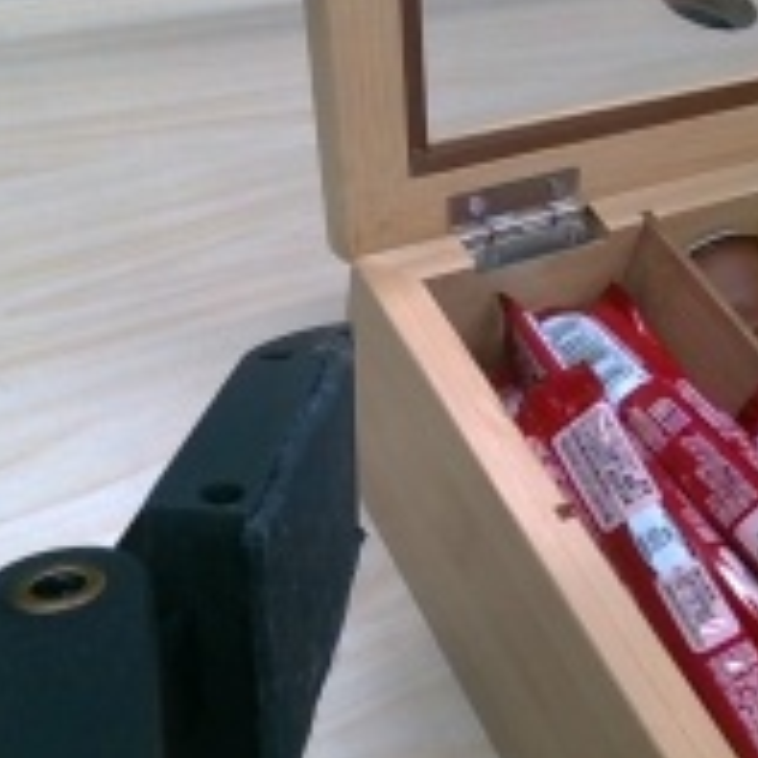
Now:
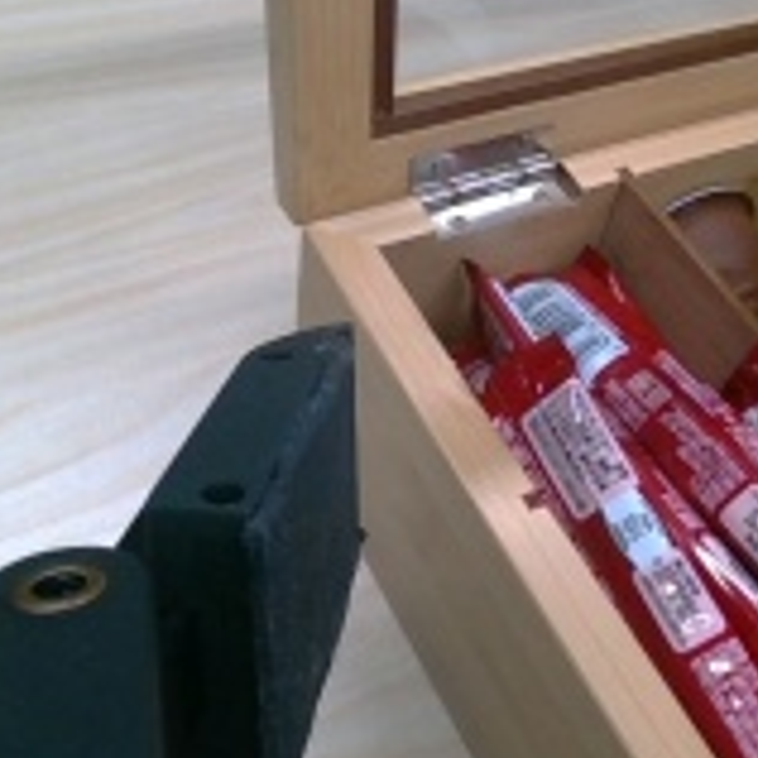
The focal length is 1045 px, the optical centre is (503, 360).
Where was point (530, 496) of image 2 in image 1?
[561, 508]
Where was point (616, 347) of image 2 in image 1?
[639, 376]
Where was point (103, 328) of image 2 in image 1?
[156, 352]
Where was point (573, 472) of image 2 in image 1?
[600, 488]
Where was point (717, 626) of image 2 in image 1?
[732, 629]
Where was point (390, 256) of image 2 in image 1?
[433, 289]
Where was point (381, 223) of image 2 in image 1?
[424, 257]
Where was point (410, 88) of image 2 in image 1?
[444, 135]
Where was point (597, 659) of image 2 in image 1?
[623, 655]
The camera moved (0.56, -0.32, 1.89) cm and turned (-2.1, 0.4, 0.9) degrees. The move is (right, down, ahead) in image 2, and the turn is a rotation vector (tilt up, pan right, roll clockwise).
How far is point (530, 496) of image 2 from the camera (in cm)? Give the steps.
In image 1: (561, 508)
Lens distortion: small
With the camera's turn undone = (561, 508) rotated by (2.1, -0.4, -0.9) degrees = (555, 468)
Disparity in y = 468 - 496 = -28 px
Pixels from centre = 468 - 360 = 108 px
Depth = (focal length · move down - pixels from centre · move ahead) / disparity = (1045 · (-0.32) - 108 · 1.89) / (-28) = (-334.4 - 204.12) / (-28) = -538.52 / (-28) = 19.2 cm
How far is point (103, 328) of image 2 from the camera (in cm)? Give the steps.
In image 1: (156, 352)
Lens distortion: small
With the camera's turn undone = (156, 352) rotated by (2.1, -0.4, -0.9) degrees = (147, 319)
Disparity in x = 147 - 103 = 44 px
Pixels from centre = 147 - 503 = -356 px
Depth = (focal length · move right - pixels from centre · move ahead) / disparity = (1045 · 0.56 - (-356) · 1.89) / 44 = (585.2 - (-672.84)) / 44 = 1258.04 / 44 = 28.6 cm
